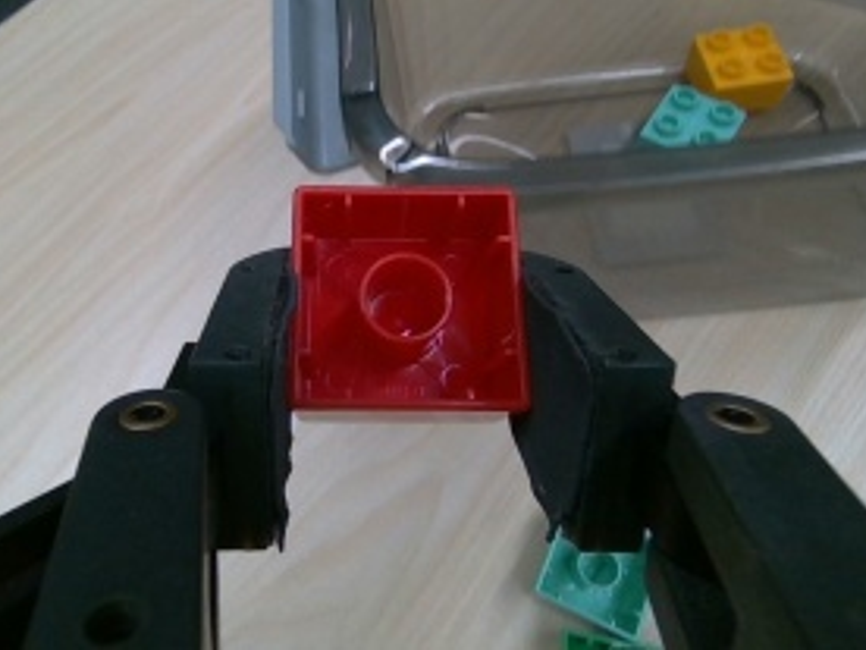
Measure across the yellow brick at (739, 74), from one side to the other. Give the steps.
Actual size ~ 3.6 cm
Opposite edges: (733, 30), (745, 108)
Size in the image = sqrt((745 - 733)**2 + (108 - 30)**2) = 79 px
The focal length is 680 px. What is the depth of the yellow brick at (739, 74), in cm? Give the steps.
Distance = focal length * actual size / size in the image = 680 * 3.6 / 79 = 31.0 cm
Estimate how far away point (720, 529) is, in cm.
5.8
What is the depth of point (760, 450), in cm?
6.4
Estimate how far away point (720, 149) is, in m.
0.153
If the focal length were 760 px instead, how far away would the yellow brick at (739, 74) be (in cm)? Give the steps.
Distance = focal length * actual size / size in the image = 760 * 3.6 / 79 = 34.6 cm
